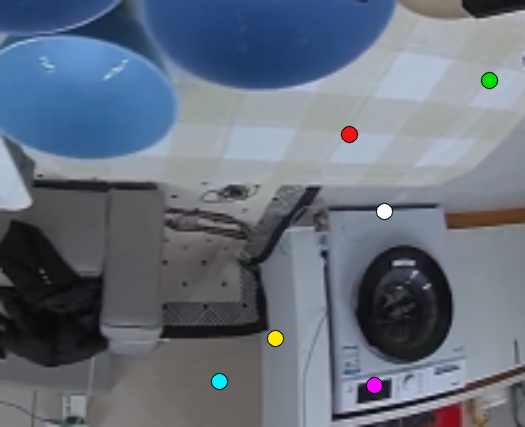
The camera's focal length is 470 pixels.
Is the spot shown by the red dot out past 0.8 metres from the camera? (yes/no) No.
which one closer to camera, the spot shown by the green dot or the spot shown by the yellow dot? The spot shown by the green dot.
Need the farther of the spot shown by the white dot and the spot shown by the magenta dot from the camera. The spot shown by the white dot.
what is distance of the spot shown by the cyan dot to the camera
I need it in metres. About 2.10 metres.
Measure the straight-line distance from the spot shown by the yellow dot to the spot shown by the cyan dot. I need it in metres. About 0.35 metres.
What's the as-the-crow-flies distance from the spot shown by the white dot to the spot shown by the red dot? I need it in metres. About 1.46 metres.
